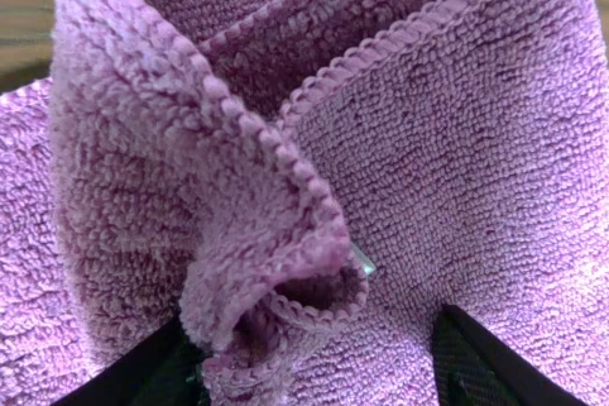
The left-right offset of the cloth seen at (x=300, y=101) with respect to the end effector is 3 millimetres to the left.
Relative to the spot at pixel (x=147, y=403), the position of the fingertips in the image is higher.
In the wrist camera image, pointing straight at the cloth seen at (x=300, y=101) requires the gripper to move up.
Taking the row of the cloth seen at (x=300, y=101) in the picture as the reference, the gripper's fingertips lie below it.
